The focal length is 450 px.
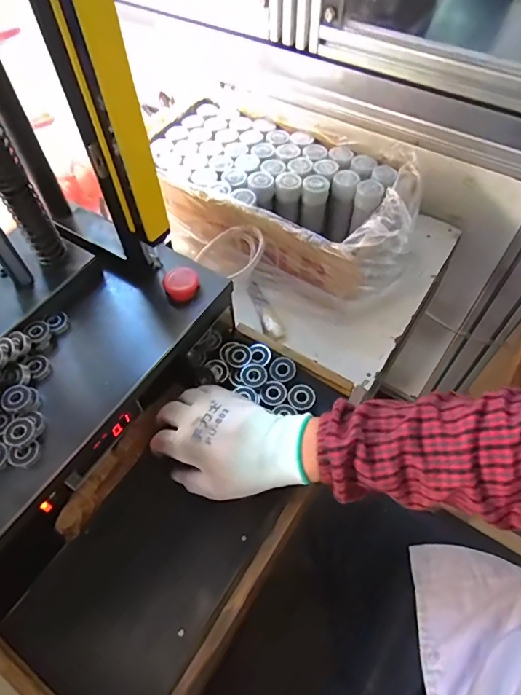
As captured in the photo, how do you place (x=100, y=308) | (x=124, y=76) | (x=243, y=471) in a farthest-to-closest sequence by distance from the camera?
(x=100, y=308)
(x=243, y=471)
(x=124, y=76)

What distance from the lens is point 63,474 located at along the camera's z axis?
426mm

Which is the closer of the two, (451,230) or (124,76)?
(124,76)

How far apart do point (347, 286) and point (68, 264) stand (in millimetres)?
324

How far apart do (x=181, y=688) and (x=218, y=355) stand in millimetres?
325

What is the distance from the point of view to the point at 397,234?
0.517 m

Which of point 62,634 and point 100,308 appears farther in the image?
point 100,308

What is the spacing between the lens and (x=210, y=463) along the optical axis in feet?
1.364

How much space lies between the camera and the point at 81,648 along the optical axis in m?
0.421

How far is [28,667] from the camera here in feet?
1.264

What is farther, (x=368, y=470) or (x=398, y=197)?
(x=398, y=197)

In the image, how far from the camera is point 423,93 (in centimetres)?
60.6

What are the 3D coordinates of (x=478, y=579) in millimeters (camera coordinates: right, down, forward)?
(227, 241, 467)

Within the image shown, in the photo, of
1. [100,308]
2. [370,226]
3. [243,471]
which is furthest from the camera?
[100,308]

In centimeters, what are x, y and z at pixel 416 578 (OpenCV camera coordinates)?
(17.3, 25.6, 49.7)

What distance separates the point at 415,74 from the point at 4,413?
63.6cm

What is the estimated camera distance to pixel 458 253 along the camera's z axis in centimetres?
79.3

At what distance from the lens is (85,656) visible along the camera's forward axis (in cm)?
41.9

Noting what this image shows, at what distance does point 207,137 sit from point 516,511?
60.5cm

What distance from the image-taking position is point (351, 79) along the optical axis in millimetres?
643

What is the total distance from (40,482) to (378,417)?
30.3 centimetres

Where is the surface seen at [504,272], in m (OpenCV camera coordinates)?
(0.398, -0.123, 0.731)

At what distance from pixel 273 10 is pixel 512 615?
77.7 centimetres
